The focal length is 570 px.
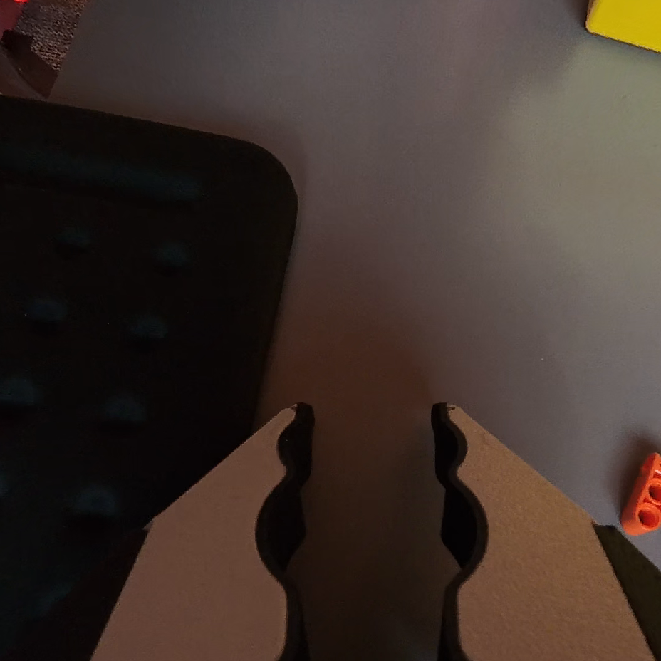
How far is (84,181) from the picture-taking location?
171 mm

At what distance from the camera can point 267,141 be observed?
20.4 cm

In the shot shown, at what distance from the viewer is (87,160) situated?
17.2 cm

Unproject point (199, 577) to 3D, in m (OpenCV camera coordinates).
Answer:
(-0.019, 0.037, 0.081)

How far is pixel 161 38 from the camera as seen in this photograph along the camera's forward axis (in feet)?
0.73

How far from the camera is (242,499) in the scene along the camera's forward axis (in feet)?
0.32

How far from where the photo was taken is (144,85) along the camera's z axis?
0.699 ft

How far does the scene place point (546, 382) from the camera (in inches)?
6.46

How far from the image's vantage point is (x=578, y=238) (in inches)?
7.53

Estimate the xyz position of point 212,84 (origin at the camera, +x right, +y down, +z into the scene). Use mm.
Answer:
(-36, -74, 215)

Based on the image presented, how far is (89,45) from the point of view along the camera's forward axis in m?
0.22
